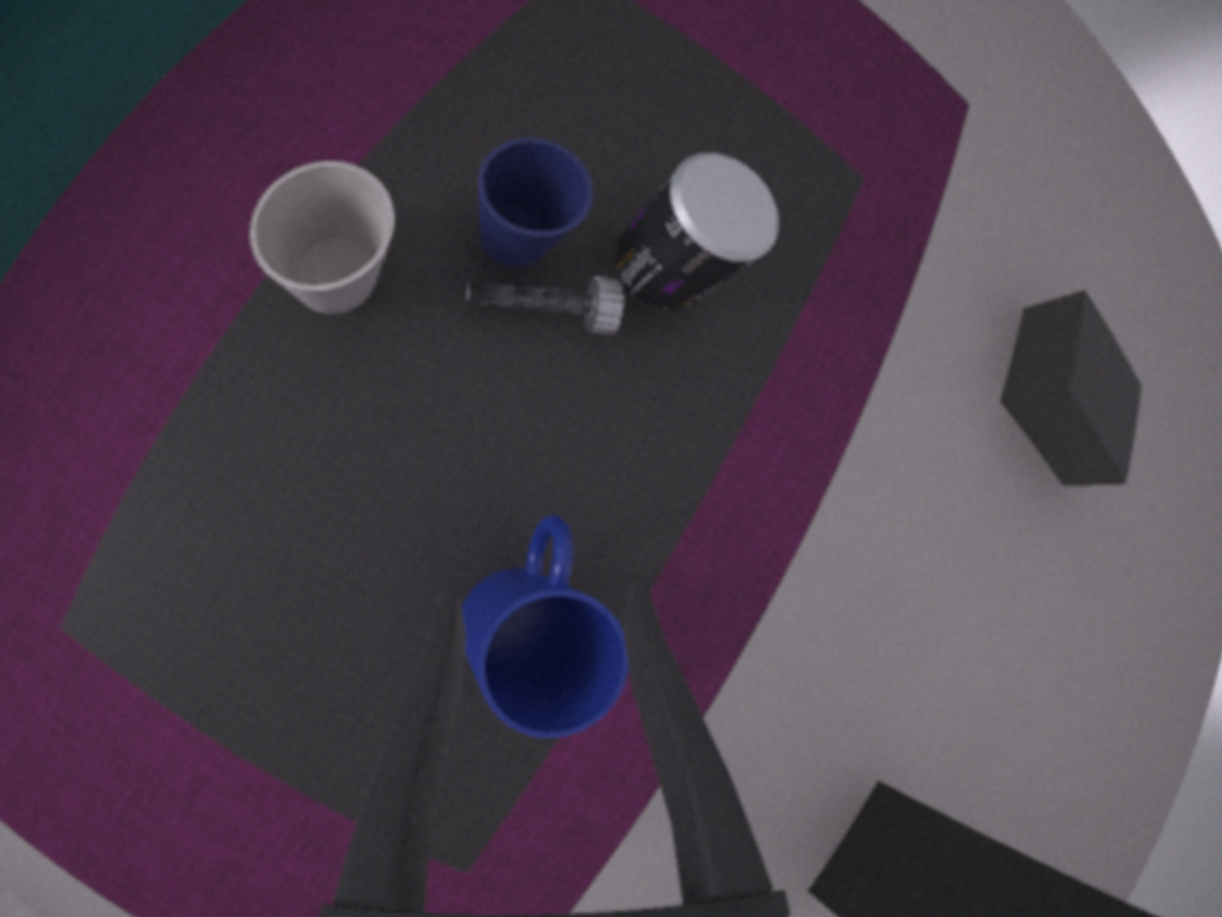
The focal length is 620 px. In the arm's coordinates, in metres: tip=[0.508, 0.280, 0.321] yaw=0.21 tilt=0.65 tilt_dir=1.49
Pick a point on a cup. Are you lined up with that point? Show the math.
Cup: pixel (324, 233)
Where the gripper would land, going straight down: (465, 552)
Offset right in the picture ≈ -0.094 m
Offset up in the picture ≈ 0.215 m
Picture right, in the arm's axes = (cos(yaw), sin(yaw)) = (cos(0.21), sin(0.21)) = (0.978, 0.208)
Picture up, in the arm's axes = (-sin(yaw), cos(yaw)) = (-0.208, 0.978)
Move = offset right · picture right + offset up · picture up = -0.094 · (0.978, 0.208) + 0.215 · (-0.208, 0.978) = (-0.137, 0.191) m
Goal = tip + move = (0.508, 0.280) + (-0.137, 0.191) = (0.371, 0.471) m
Length of the move = √((-0.137)² + 0.191²) = 0.235 m
Lined up (within 0.02 m)? 0.235 ≥ 0.02, so no
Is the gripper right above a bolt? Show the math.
Bolt: pixel (592, 304)
Where the gripper would land, going straight down: (465, 552)
Offset right in the picture ≈ 0.084 m
Offset up in the picture ≈ 0.161 m
Picture right, in the arm's axes = (cos(yaw), sin(yaw)) = (cos(0.21), sin(0.21)) = (0.978, 0.208)
Picture up, in the arm's axes = (-sin(yaw), cos(yaw)) = (-0.208, 0.978)
Move = offset right · picture right + offset up · picture up = 0.084 · (0.978, 0.208) + 0.161 · (-0.208, 0.978) = (0.049, 0.175) m
Goal = tip + move = (0.508, 0.280) + (0.049, 0.175) = (0.557, 0.455) m
Length of the move = √(0.049² + 0.175²) = 0.182 m
Lined up (within 0.02 m)? 0.182 ≥ 0.02, so no
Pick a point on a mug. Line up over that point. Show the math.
Mug: pixel (543, 643)
Where the gripper would land, going straight down: (465, 552)
Offset right in the picture ≈ 0.049 m
Offset up in the picture ≈ -0.063 m
Picture right, in the arm's axes = (cos(yaw), sin(yaw)) = (cos(0.21), sin(0.21)) = (0.978, 0.208)
Picture up, in the arm's axes = (-sin(yaw), cos(yaw)) = (-0.208, 0.978)
Move = offset right · picture right + offset up · picture up = 0.049 · (0.978, 0.208) + (-0.063) · (-0.208, 0.978) = (0.061, -0.051) m
Goal = tip + move = (0.508, 0.280) + (0.061, -0.051) = (0.569, 0.229) m
Length of the move = √(0.061² + (-0.051)²) = 0.080 m
Lined up already (within 0.02 m)? 0.080 ≥ 0.02, so no
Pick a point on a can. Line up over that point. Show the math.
Can: pixel (696, 231)
Where the gripper would land, going straight down: (465, 552)
Offset right in the picture ≈ 0.123 m
Offset up in the picture ≈ 0.182 m
Picture right, in the arm's axes = (cos(yaw), sin(yaw)) = (cos(0.21), sin(0.21)) = (0.978, 0.208)
Picture up, in the arm's axes = (-sin(yaw), cos(yaw)) = (-0.208, 0.978)
Move = offset right · picture right + offset up · picture up = 0.123 · (0.978, 0.208) + 0.182 · (-0.208, 0.978) = (0.082, 0.204) m
Goal = tip + move = (0.508, 0.280) + (0.082, 0.204) = (0.590, 0.484) m
Length of the move = √(0.082² + 0.204²) = 0.220 m
Lined up already (within 0.02 m)? 0.220 ≥ 0.02, so no
